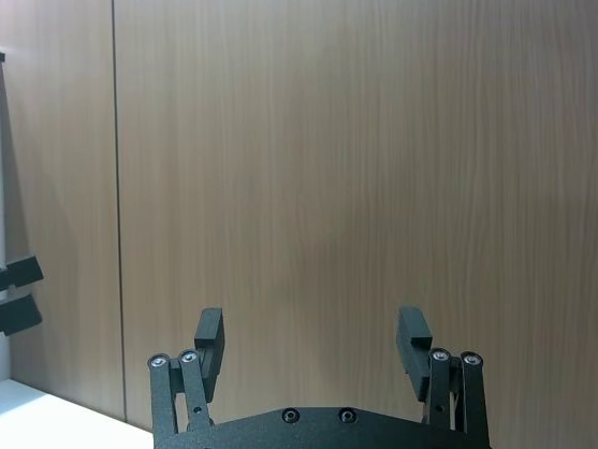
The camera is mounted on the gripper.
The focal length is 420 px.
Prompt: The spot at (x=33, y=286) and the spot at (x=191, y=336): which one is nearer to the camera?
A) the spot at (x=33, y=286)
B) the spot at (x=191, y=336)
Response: B)

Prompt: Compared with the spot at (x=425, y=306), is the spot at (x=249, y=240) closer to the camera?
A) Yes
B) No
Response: B)

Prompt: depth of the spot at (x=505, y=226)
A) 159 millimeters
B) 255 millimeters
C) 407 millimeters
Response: C)

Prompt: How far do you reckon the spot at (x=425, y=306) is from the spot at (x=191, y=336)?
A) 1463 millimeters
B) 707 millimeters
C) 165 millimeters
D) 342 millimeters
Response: D)

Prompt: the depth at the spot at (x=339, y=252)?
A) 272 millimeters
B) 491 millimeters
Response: B)

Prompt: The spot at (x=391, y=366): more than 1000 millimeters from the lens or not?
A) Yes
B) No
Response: B)

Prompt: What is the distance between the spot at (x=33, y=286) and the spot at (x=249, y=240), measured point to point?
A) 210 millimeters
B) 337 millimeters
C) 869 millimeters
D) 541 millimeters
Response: D)

